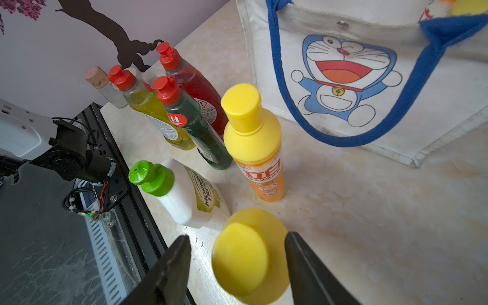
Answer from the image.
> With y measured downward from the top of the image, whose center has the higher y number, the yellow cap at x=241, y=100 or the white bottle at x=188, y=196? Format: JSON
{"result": "the white bottle"}
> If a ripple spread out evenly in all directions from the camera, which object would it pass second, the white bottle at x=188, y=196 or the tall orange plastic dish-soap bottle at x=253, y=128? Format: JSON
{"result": "the white bottle"}
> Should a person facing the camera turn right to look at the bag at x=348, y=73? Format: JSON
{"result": "no"}
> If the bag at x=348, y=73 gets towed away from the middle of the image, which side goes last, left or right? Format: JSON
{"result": "left"}
